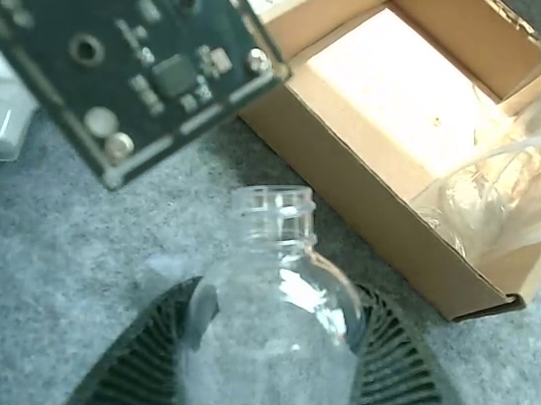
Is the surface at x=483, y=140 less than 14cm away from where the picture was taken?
No
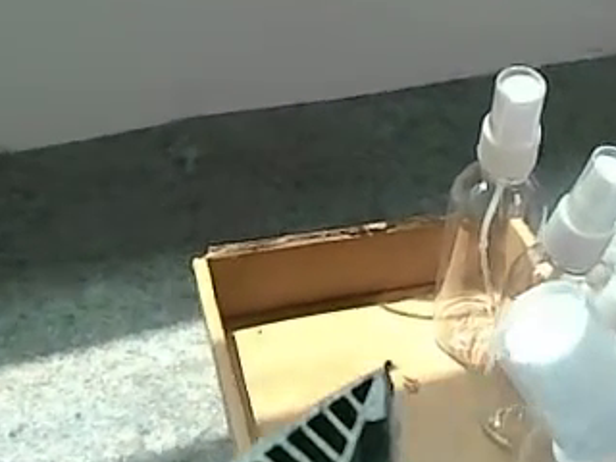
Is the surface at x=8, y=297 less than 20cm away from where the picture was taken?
No
